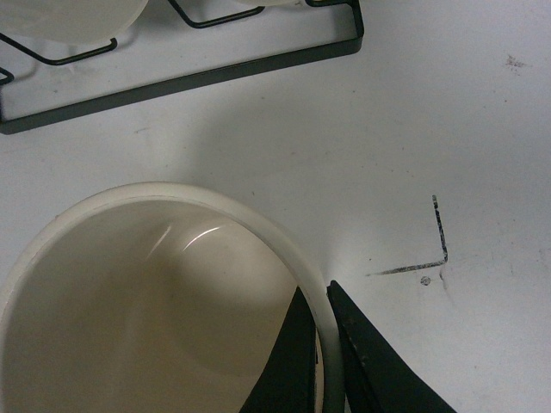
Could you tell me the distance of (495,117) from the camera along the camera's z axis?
18.3 cm

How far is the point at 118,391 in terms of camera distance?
0.122 m

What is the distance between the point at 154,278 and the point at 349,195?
0.108 metres

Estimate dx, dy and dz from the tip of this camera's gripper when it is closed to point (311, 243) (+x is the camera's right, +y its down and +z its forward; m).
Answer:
(0.012, -0.005, 0.088)

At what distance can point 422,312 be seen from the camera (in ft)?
0.587

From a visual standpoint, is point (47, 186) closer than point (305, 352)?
No

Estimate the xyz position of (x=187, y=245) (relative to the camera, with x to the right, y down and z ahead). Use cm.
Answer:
(-4.0, 1.6, 15.5)

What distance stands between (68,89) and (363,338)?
0.735ft

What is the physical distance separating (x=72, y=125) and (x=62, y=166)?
2.7cm

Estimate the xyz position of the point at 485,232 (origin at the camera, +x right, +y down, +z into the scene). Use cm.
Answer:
(11.0, 1.2, 17.9)

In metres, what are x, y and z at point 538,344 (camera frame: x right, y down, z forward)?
(0.133, 0.068, 0.171)

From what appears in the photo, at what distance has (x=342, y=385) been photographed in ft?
0.209

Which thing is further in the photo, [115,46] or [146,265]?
[115,46]

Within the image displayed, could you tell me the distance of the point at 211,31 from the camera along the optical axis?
200 mm

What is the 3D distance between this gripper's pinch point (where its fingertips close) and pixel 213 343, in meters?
0.072

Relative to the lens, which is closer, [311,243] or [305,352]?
[305,352]

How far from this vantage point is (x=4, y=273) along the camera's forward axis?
0.211 meters

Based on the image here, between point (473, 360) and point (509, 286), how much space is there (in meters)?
0.042

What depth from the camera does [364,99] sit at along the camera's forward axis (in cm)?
19.2

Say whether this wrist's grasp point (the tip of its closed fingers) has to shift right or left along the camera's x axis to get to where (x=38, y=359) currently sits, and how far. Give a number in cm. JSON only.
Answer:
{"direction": "left", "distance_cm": 7.4}

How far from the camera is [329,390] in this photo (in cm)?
7.6

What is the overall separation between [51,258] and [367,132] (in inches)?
6.28

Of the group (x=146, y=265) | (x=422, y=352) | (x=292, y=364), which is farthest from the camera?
(x=422, y=352)

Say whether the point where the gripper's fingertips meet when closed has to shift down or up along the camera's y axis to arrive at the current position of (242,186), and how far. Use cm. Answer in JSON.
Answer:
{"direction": "up", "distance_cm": 3.6}

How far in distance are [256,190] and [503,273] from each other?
137 millimetres

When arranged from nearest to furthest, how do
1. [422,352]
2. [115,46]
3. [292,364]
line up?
[292,364] → [422,352] → [115,46]

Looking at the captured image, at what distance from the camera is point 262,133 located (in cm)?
19.8
